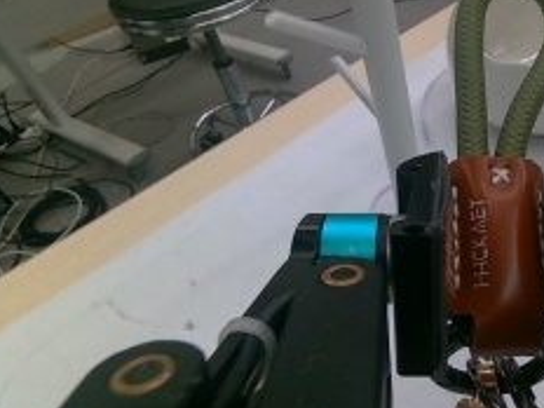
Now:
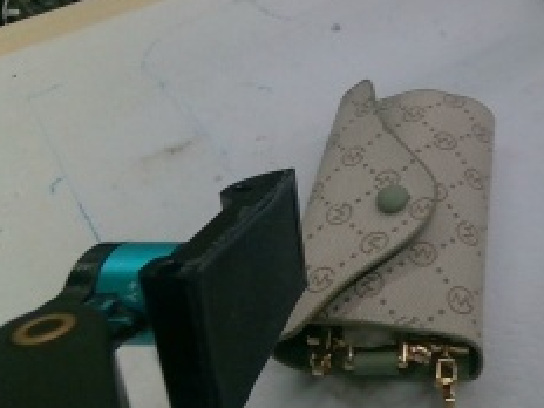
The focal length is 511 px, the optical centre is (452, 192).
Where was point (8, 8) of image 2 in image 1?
out of view
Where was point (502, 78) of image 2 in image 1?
hidden
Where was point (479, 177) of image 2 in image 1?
out of view
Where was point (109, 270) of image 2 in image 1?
on the gripper
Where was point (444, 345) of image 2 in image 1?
out of view
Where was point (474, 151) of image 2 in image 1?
out of view
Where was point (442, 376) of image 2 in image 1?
out of view
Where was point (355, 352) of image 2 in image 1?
out of view
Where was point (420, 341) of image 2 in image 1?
out of view
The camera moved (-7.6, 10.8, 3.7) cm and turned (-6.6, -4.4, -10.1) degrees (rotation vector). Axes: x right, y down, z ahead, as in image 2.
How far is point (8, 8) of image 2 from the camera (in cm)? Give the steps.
In image 1: out of view, so can't triangulate
Depth ≈ 117.9 cm
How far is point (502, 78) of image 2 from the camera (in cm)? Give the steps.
In image 1: hidden, so can't triangulate
Depth ≈ 24.8 cm
